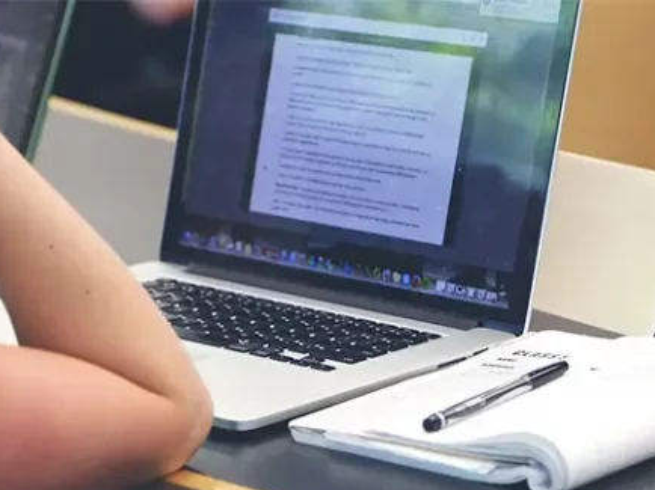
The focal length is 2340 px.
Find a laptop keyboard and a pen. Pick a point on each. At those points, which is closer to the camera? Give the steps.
Laptop keyboard: at (276, 327), depth ~ 179.0 cm
Pen: at (494, 397), depth ~ 155.8 cm
Depths: 155.8 < 179.0
Closer to the camera: pen
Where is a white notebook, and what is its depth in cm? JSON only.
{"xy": [575, 407], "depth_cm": 149.1}
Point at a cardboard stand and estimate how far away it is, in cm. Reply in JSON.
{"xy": [630, 248], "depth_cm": 183.6}
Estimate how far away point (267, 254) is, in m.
1.92
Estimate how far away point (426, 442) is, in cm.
149.5
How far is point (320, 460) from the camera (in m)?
1.53
